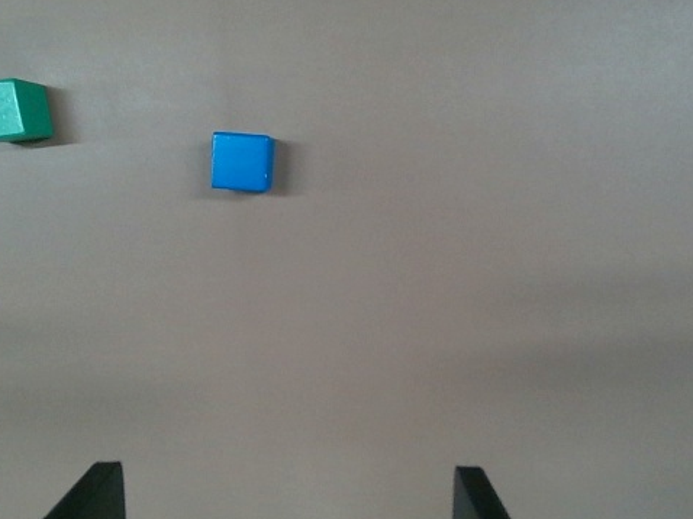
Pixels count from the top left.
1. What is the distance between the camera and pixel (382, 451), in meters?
0.588 m
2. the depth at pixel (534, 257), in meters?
0.552 m
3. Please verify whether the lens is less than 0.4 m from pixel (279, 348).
no
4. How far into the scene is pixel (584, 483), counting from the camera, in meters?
0.589 m
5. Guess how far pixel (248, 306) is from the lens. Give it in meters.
0.565 m
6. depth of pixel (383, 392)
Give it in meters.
0.577 m
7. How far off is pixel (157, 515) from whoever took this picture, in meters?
0.606 m
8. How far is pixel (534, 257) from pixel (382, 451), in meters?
0.254 m
